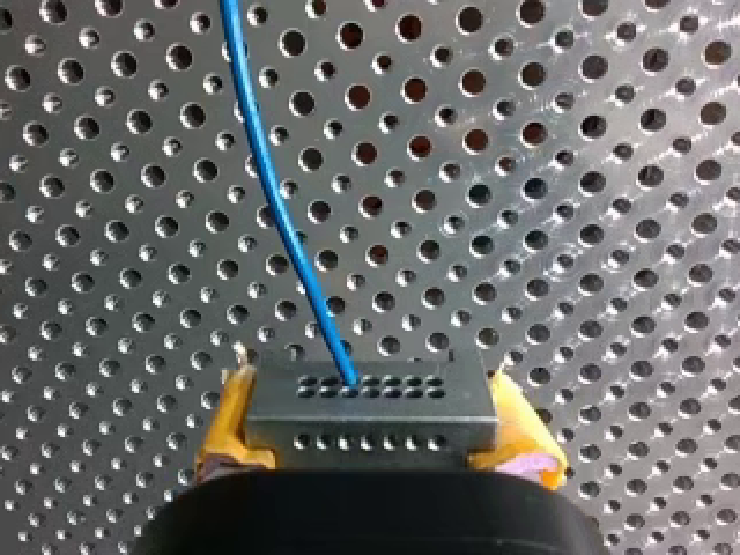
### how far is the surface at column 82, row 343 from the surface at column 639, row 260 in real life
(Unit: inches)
~9.0in

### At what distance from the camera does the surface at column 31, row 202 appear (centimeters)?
~27.0cm

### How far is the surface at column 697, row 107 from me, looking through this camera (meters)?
~0.243m

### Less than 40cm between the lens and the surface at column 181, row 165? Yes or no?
Yes

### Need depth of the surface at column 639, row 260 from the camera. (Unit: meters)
~0.266m

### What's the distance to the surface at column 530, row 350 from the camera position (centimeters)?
~28.3cm

